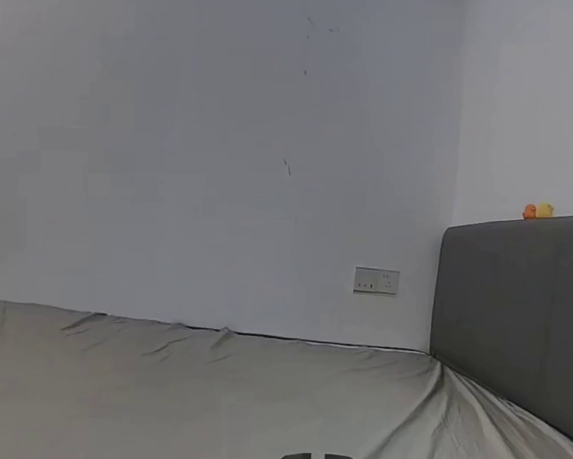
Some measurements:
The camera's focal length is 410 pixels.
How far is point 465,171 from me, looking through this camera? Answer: 1.52 m
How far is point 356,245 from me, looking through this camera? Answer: 1.56 m
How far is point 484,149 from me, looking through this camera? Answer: 1.38 m
